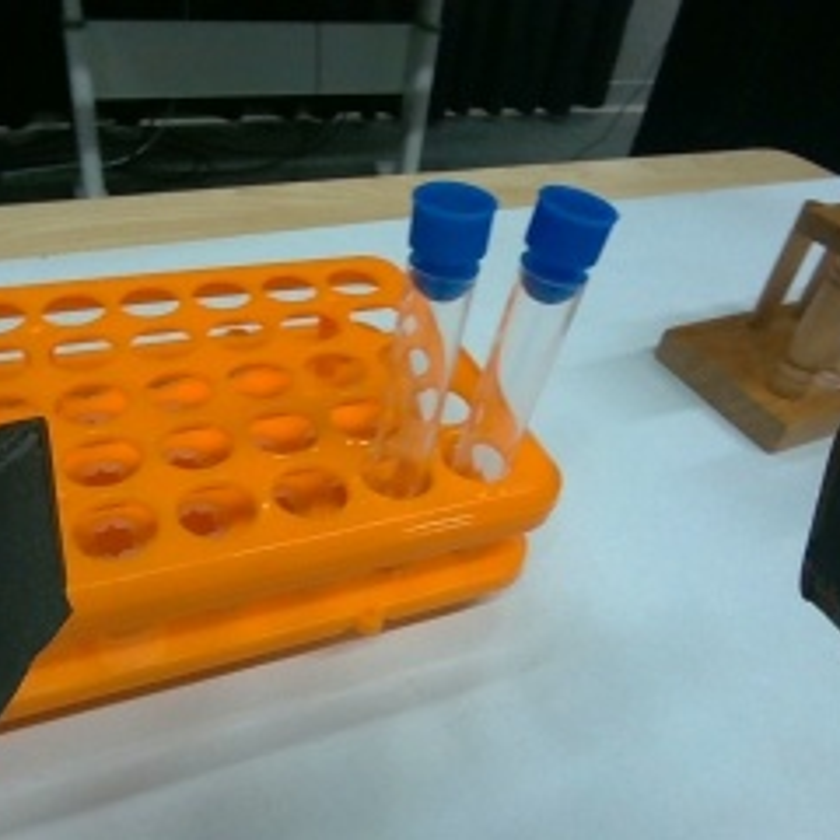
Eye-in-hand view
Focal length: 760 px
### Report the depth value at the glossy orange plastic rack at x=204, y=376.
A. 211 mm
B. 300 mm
A. 211 mm

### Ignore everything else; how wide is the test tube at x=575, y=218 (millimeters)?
14 mm

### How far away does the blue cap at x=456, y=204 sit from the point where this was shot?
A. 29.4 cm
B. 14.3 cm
B. 14.3 cm

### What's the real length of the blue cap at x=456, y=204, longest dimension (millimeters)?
23 mm

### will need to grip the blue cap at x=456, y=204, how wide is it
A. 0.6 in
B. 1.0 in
A. 0.6 in

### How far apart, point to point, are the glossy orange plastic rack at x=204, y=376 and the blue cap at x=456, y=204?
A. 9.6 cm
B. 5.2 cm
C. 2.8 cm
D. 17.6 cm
A. 9.6 cm

